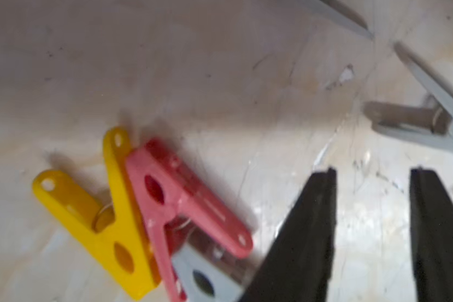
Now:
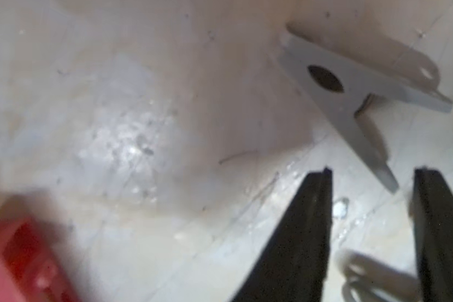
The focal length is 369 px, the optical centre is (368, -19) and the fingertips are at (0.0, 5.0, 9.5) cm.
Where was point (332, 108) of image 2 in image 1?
out of view
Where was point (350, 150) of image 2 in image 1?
[335, 25]
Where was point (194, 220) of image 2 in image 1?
[253, 111]
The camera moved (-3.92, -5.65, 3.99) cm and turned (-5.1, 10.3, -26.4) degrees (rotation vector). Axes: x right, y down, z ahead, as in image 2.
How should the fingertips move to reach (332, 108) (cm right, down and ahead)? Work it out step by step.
In image 1: out of view, so can't triangulate
Estimated depth ≈ 10.3 cm
Right of the camera ≈ -1.0 cm
Down from the camera ≈ 3.3 cm
From the fingertips = (right, down, depth) - fingertips = (-1.0, 3.3, 10.3) - (0.0, 5.0, 9.5) = (-1.0, -1.7, 0.8) cm
Between the fingers? maybe
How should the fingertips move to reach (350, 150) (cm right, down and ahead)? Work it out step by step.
In image 1: (335, 25)
Lens distortion: small
With the camera's turn undone = (335, 25) rotated by (5.1, -10.3, 26.4) degrees = (260, -41)
Disparity in y = -41 - 150 = -191 px
Pixels from centre = -41 - (-19) = -22 px
Depth = (focal length · move down - pixels from centre · move ahead) / disparity = (369 · (-5.65) - (-22) · 3.99) / (-191) = (-2084.85 - (-87.78)) / (-191) = -1997.07 / (-191) = 10.5 cm
Right of the camera ≈ -0.5 cm
Down from the camera ≈ 4.4 cm
From the fingertips = (right, down, depth) - fingertips = (-0.5, 4.4, 10.5) - (0.0, 5.0, 9.5) = (-0.5, -0.6, 1.0) cm
Between the fingers? maybe
